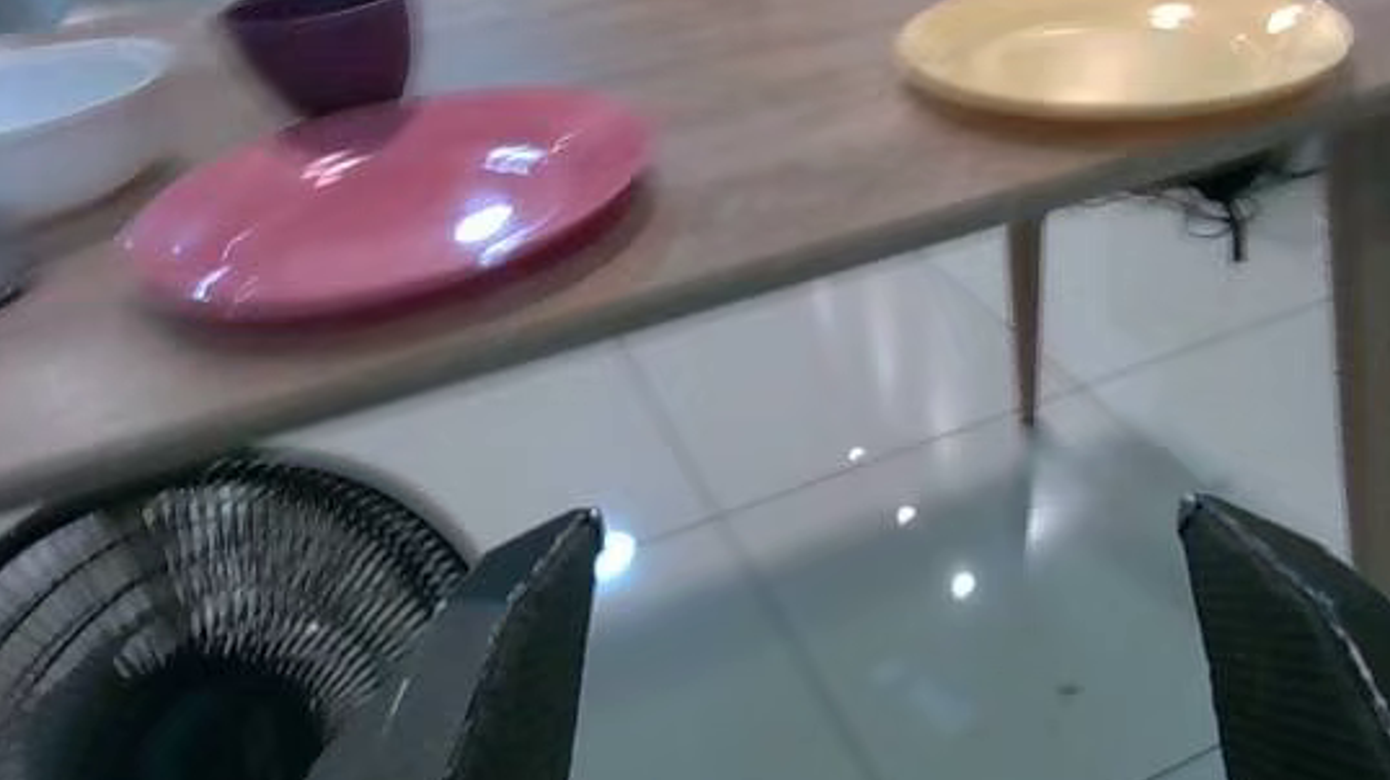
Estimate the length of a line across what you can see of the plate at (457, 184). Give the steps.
True size: about 19.4 cm
Edge pixels: (135, 269), (650, 134)
Size in pixels = sqrt((650 - 135)^2 + (269 - 134)^2) = 532 px
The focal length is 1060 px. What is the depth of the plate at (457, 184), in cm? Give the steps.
Depth = focal length * true size / size in pixels = 1060 * 19.4 / 532 = 38.7 cm
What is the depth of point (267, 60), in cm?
45.6
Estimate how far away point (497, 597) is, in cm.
8.2
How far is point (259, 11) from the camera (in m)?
0.493
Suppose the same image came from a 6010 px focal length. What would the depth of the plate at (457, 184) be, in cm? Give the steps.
Depth = focal length * true size / size in pixels = 6010 * 19.4 / 532 = 219.2 cm
